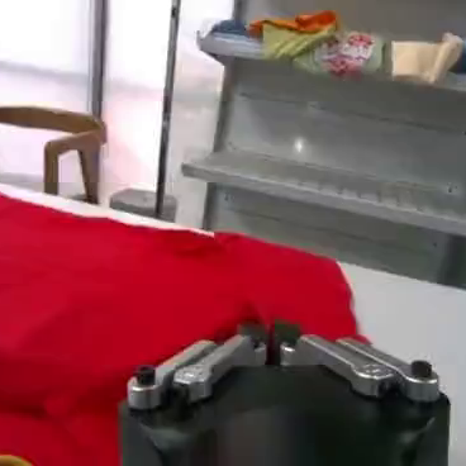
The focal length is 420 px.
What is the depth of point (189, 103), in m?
1.360
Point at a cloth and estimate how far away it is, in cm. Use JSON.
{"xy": [422, 62], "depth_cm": 104.4}
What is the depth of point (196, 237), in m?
0.494
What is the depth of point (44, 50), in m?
1.957
